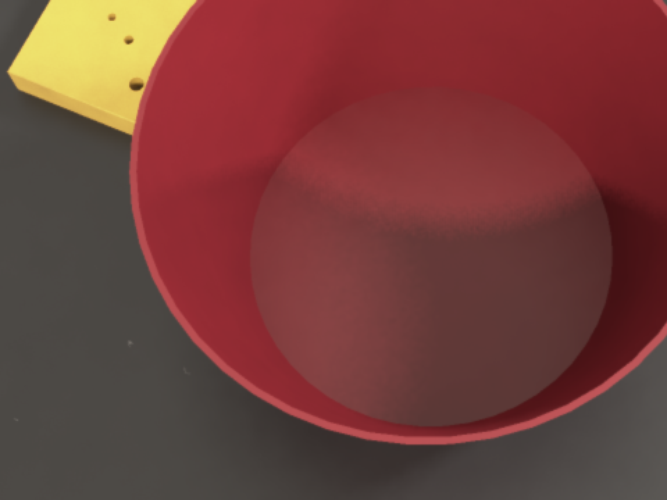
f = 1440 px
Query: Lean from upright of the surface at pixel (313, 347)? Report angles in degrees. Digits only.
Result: 90
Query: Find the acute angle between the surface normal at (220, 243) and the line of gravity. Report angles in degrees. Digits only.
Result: 74
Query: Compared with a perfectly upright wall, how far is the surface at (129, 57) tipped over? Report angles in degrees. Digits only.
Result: 90
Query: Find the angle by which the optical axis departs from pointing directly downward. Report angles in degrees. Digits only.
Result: 21
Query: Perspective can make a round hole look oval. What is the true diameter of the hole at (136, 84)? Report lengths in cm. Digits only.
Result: 0.7
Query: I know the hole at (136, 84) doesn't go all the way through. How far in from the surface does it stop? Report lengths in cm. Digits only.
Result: 0.8
